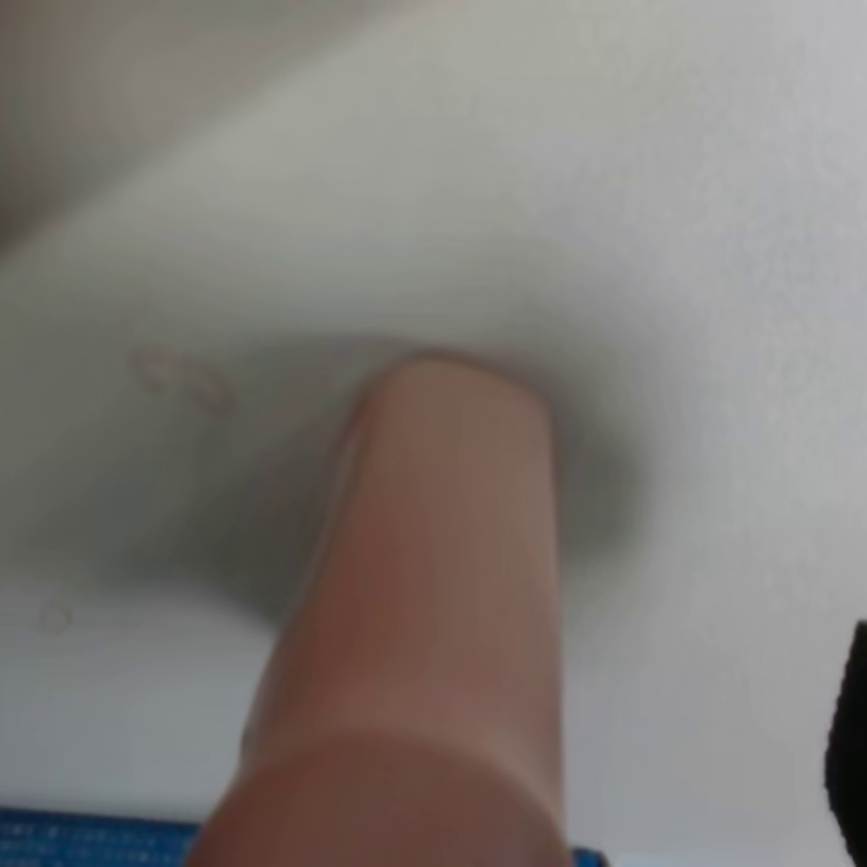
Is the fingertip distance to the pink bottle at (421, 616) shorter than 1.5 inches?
Yes.

